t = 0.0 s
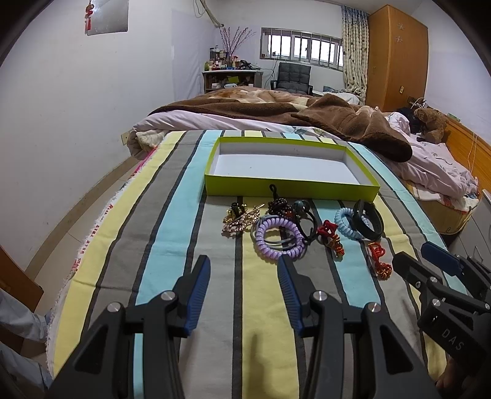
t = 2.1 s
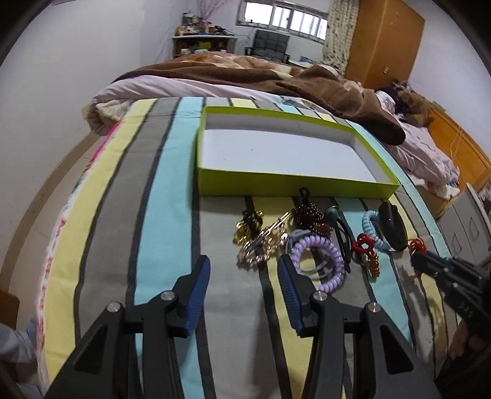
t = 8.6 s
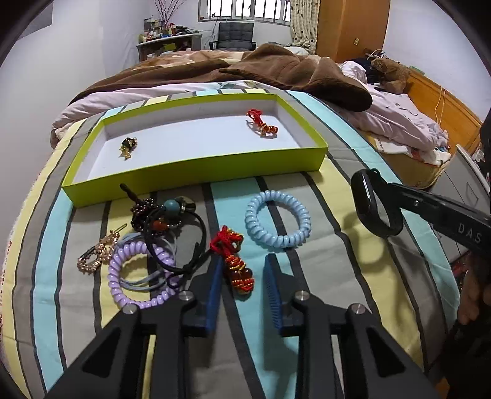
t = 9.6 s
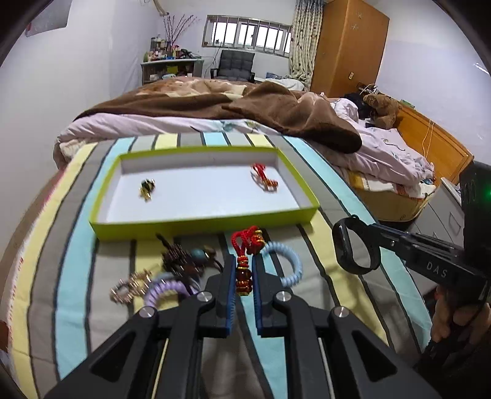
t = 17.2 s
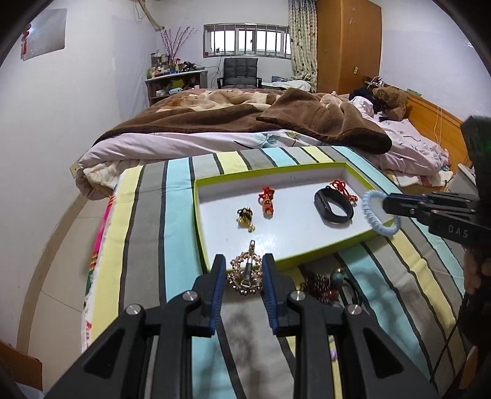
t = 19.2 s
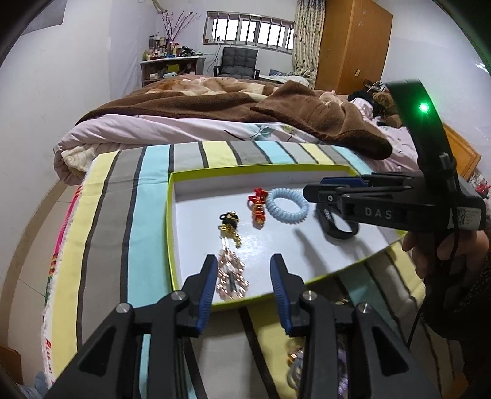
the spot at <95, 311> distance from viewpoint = 0.110 meters
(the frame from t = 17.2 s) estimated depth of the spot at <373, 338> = 0.045 meters
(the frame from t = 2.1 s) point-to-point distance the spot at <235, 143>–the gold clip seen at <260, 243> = 0.147 meters
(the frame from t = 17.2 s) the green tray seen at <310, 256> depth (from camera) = 0.186 meters
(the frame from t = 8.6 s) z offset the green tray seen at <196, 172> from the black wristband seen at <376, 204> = 0.043 meters
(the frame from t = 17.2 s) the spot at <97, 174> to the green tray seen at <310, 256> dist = 0.631 meters
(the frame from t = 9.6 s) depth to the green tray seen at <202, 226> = 0.196 meters
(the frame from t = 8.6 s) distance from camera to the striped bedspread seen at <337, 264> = 0.131 meters
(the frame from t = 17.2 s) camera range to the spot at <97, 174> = 0.468 meters
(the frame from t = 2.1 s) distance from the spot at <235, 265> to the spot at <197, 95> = 0.535 meters
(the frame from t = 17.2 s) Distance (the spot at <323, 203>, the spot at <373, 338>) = 0.222 meters
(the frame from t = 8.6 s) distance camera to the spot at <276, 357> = 0.091 meters
